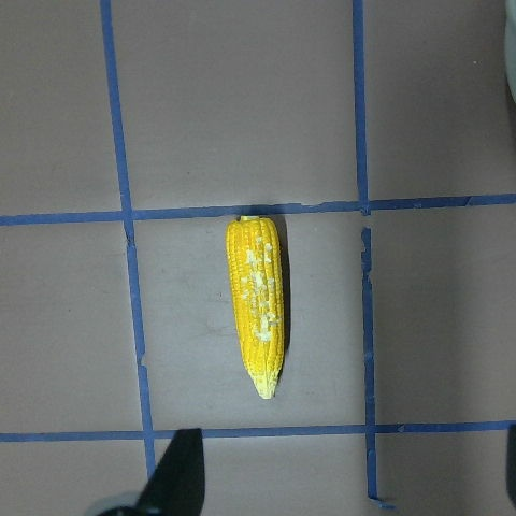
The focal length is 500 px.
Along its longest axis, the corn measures 0.181 m.
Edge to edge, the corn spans 0.047 m.
